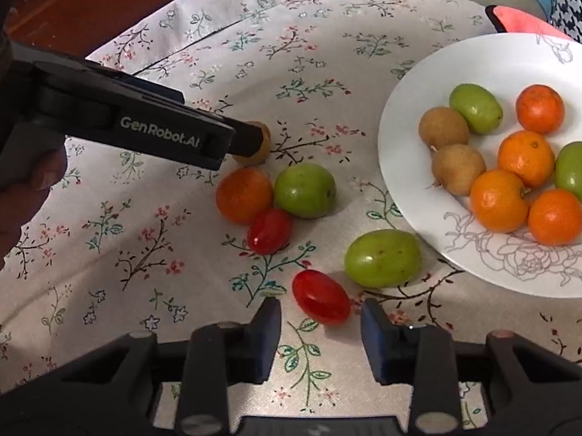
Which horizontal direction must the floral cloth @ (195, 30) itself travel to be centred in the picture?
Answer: right
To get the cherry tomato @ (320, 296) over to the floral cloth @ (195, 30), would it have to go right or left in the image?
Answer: left
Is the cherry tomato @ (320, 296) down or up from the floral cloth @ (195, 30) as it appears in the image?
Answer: down
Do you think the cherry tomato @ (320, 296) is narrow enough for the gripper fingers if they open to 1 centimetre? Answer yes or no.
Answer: No.
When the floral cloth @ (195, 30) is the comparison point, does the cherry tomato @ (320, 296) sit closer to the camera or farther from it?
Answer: closer
